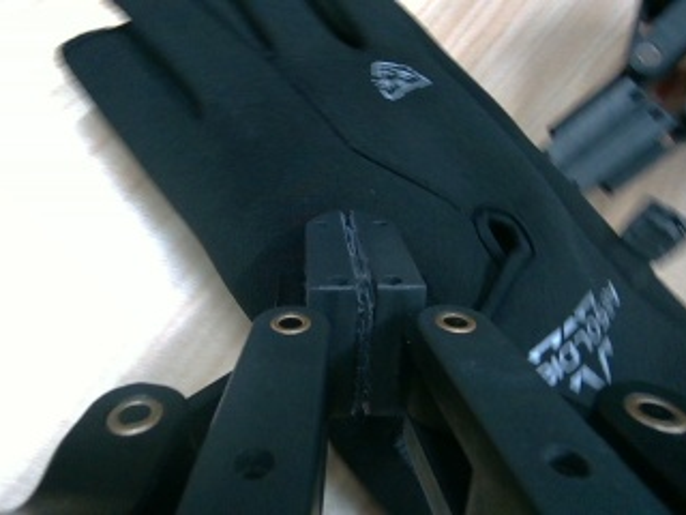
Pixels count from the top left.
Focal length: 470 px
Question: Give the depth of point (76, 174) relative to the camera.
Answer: 0.122 meters

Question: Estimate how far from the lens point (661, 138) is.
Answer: 0.134 meters

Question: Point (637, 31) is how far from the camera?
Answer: 0.139 meters

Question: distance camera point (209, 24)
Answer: 0.145 meters

